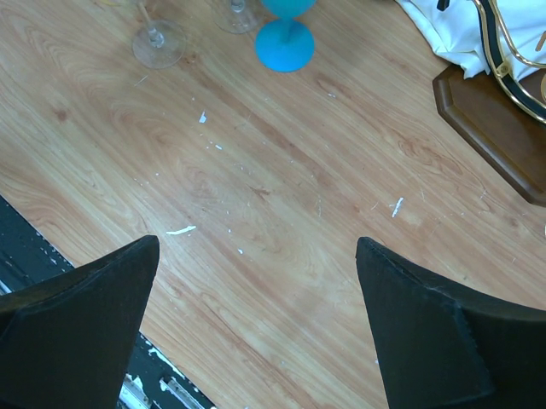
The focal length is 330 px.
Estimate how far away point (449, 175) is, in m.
0.389
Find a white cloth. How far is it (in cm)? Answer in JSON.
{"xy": [450, 30], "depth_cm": 39.9}
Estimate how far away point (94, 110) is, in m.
0.403
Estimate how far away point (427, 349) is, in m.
0.084
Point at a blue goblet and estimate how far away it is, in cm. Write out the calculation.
Position in the image: (285, 43)
Edges: (258, 34), (312, 36)
Apparent size = √((312 - 258)² + (36 - 34)²) = 54 px
True size ≈ 6.9 cm
Depth = focal length · true size / apparent size = 330 · 6.9 / 54 = 42.2 cm
